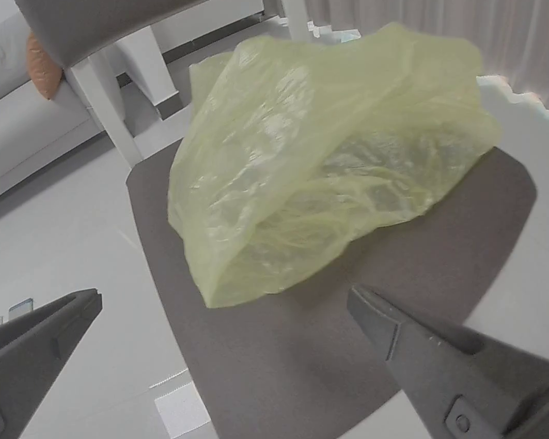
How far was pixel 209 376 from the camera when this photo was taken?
0.600 feet

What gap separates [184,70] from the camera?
1460mm

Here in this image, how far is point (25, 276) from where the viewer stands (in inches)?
28.47

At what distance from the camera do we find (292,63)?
11.7cm

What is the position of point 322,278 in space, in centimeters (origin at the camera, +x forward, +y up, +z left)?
(21.6, -4.7, -3.8)

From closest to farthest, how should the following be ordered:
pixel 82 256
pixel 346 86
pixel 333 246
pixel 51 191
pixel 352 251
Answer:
pixel 346 86
pixel 333 246
pixel 352 251
pixel 82 256
pixel 51 191

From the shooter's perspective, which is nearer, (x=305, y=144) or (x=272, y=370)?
(x=305, y=144)

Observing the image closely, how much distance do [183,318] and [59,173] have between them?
1320 millimetres

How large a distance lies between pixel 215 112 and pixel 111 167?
3.692ft

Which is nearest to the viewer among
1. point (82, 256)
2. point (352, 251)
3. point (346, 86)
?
point (346, 86)

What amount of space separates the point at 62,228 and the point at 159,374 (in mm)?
691

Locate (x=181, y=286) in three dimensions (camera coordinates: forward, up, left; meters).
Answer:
(0.225, -0.061, 0.078)

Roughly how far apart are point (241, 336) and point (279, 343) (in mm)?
28

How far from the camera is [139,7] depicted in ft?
0.652

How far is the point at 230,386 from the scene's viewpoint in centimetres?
17.7

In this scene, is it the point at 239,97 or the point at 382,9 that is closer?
the point at 239,97

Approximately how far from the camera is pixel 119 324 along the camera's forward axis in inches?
25.09

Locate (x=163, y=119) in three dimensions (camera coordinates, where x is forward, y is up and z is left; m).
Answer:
(1.160, 0.481, 0.533)

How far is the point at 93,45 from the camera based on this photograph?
0.657 ft

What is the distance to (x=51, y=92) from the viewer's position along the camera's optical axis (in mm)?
692

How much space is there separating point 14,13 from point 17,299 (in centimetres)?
148.5

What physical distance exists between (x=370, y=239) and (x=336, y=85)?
148 millimetres

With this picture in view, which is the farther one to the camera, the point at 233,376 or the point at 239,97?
the point at 233,376
